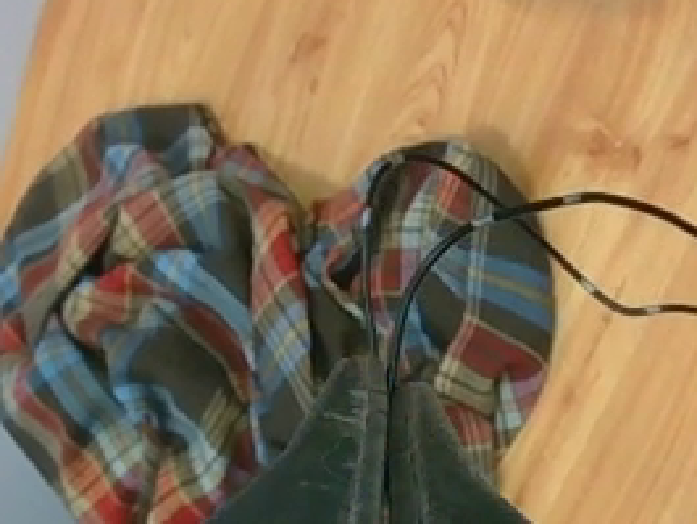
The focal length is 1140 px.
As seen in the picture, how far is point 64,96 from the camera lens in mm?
724

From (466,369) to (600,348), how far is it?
5.8cm

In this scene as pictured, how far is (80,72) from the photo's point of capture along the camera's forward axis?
710mm

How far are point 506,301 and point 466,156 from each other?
0.062m

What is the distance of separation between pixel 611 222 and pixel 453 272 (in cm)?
7.1

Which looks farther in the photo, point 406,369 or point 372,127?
point 372,127

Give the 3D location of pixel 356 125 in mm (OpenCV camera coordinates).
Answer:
(4, -66, 549)

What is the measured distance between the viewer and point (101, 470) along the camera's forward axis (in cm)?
55.8

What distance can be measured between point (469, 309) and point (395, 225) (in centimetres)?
5.0

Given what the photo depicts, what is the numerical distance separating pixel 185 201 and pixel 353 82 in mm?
99

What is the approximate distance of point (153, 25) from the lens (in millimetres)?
657

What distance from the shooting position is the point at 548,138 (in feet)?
1.547

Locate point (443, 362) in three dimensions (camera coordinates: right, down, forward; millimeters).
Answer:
(41, 42, 485)

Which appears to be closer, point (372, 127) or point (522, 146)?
point (522, 146)

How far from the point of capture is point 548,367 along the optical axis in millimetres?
472

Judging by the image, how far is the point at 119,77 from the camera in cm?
68.1

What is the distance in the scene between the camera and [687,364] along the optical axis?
430 millimetres

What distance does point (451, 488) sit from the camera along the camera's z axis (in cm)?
10.2

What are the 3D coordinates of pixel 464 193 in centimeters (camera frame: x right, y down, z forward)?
(4.8, -2.8, 46.9)

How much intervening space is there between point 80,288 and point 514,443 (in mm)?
237
